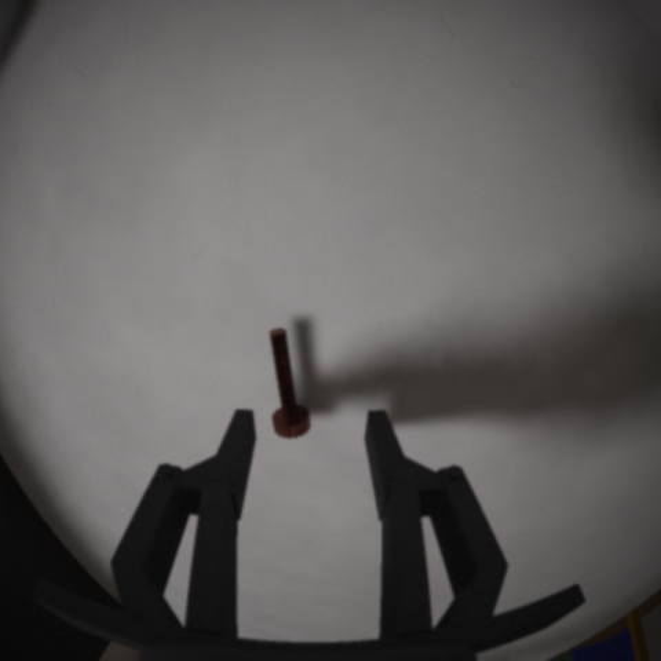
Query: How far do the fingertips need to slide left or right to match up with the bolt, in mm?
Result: left: 8
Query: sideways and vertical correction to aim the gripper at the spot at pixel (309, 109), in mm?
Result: left: 1, then up: 104
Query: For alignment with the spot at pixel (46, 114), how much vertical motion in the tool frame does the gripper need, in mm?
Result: up: 134
